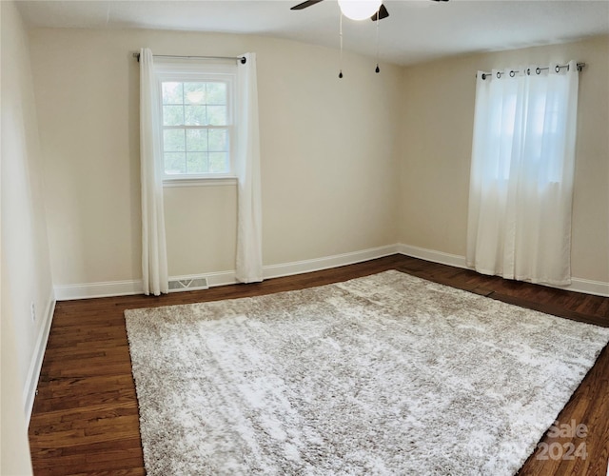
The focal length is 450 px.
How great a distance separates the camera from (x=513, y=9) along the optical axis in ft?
11.1

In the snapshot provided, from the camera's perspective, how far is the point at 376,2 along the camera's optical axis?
226 centimetres

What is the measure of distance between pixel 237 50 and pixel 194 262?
2.15 meters

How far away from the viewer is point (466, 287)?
4.55m

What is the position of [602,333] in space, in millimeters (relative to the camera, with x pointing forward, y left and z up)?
(3387, -2260, -725)

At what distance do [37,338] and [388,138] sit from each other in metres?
4.43

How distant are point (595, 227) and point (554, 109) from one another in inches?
47.5

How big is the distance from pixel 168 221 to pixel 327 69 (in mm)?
2395

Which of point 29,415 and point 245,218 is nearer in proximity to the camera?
point 29,415

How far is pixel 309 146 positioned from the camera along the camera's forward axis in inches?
196

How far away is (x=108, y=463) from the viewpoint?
2025mm

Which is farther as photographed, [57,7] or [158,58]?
[158,58]

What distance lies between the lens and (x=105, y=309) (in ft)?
12.9

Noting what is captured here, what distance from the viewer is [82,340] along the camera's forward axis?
3.30m

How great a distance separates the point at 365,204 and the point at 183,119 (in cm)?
245

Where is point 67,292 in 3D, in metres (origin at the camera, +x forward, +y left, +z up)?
(4.19, 2.23, -0.51)

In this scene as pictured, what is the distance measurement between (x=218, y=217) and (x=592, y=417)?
11.4 feet

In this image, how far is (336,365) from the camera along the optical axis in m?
2.90

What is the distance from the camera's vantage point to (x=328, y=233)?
17.5ft

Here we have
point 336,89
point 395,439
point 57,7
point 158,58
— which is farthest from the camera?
point 336,89

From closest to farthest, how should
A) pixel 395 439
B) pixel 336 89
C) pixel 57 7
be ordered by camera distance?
pixel 395 439, pixel 57 7, pixel 336 89

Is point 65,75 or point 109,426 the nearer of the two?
point 109,426

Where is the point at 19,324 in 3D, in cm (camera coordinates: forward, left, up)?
(248, 158, -48)
